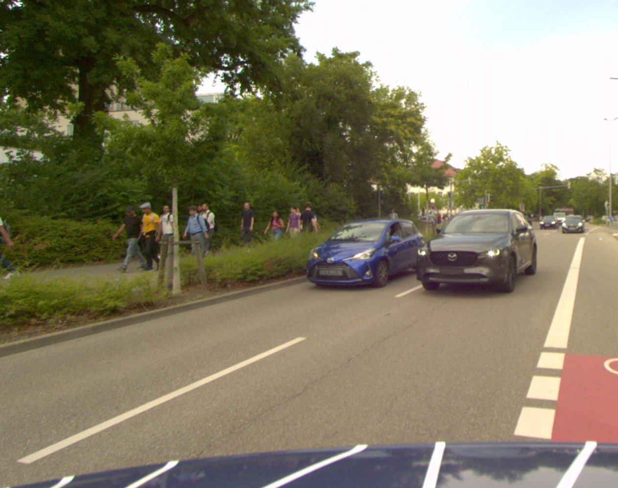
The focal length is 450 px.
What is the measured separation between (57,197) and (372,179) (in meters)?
23.5

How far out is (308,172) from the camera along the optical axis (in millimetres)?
28521

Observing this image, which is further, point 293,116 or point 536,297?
point 293,116

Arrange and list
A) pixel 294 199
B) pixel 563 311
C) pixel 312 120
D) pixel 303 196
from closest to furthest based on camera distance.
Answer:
pixel 563 311, pixel 294 199, pixel 303 196, pixel 312 120

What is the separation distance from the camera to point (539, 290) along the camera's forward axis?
337 inches

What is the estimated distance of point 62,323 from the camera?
26.1 ft

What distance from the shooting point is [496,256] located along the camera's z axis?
7.80m

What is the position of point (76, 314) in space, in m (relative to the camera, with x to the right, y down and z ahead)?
(-3.19, 1.01, 7.94)

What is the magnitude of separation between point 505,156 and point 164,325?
200ft

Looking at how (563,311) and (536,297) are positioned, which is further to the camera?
(536,297)

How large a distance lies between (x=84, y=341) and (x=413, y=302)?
499 cm

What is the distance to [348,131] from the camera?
26469 millimetres

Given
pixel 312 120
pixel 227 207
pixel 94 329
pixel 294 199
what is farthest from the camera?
pixel 312 120

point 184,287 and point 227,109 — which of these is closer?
point 227,109

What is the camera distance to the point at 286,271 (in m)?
11.2

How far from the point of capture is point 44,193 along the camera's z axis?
16.0 m

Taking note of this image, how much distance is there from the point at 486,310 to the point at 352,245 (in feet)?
12.0

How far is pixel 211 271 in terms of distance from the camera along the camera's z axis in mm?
10310

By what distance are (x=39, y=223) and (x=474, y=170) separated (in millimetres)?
56746

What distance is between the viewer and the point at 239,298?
32.3 feet

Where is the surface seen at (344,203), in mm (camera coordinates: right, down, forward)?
(2238, -2354, 26453)

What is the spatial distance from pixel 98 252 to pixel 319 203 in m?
11.9

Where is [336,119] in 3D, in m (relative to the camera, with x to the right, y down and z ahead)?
(1.83, -7.49, 27.18)
